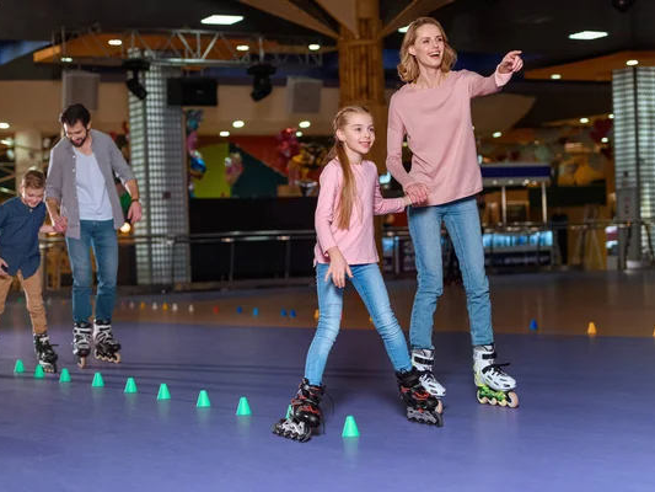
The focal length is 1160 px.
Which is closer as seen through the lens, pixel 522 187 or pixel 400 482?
pixel 400 482

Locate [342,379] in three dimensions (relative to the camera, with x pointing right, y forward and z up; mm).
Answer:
(72, 5695, -653)

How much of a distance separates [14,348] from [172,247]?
10114 millimetres

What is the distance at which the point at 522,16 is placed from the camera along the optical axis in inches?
614

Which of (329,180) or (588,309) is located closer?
(329,180)

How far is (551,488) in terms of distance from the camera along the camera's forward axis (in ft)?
10.4

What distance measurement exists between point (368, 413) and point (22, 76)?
17.7 m

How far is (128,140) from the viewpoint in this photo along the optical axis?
782 inches

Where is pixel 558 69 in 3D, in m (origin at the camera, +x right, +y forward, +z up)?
(4.18, 21.01, 3.19)

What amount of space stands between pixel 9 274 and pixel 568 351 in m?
3.18

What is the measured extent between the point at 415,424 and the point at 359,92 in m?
9.07

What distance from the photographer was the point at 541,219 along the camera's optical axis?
87.8ft

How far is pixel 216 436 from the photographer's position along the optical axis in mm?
4272

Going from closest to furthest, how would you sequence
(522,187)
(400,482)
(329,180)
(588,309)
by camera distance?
(400,482)
(329,180)
(588,309)
(522,187)

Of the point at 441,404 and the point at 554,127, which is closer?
the point at 441,404

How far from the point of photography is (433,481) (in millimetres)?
3331

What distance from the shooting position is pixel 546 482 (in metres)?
3.25

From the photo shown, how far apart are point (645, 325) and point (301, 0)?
23.0ft

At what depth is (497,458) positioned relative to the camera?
11.9ft

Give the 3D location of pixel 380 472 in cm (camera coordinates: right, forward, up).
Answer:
(16, 349, -68)

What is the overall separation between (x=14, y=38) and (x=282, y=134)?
7717mm

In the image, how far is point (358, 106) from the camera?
14.9 feet

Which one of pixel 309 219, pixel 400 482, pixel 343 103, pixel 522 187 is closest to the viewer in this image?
pixel 400 482
